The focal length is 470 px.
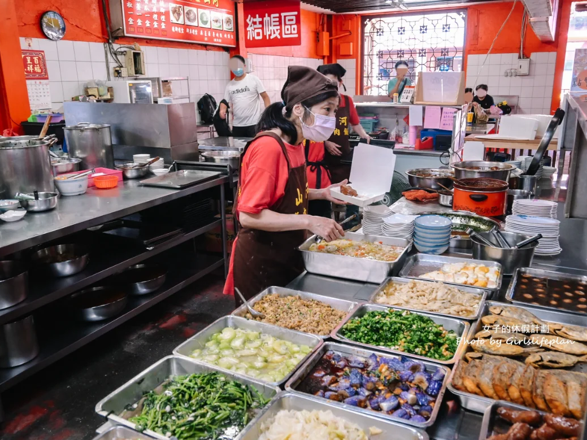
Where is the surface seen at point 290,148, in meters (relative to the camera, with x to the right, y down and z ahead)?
(-0.01, -0.36, 2.34)

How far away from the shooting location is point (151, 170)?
448 centimetres

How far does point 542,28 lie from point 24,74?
759cm

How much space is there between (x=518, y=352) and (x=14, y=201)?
124 inches

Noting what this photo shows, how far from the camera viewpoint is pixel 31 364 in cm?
278

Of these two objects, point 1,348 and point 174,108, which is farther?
point 174,108

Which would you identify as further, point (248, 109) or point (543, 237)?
point (248, 109)

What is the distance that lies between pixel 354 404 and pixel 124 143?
4.16 metres

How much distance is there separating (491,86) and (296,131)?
9437 mm

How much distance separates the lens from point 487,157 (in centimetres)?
631

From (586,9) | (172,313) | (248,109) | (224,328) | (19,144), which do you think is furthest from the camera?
(586,9)

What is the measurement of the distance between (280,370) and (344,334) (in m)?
0.27

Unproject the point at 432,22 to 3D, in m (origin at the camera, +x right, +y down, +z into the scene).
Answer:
(3.17, -4.50, 10.69)

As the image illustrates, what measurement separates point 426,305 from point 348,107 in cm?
366

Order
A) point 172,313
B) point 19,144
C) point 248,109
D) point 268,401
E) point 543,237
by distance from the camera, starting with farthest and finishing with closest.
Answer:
point 248,109 > point 172,313 > point 19,144 > point 543,237 > point 268,401

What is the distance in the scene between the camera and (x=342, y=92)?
20.9ft

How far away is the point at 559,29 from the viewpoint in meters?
9.53

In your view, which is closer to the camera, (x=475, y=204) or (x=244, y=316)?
(x=244, y=316)

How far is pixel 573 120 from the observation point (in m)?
3.50

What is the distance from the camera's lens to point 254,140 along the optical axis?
221 cm

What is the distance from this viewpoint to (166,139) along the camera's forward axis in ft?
14.9

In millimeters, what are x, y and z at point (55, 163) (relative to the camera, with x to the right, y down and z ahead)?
(-1979, -469, 3903)

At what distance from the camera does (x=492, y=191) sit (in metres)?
2.82
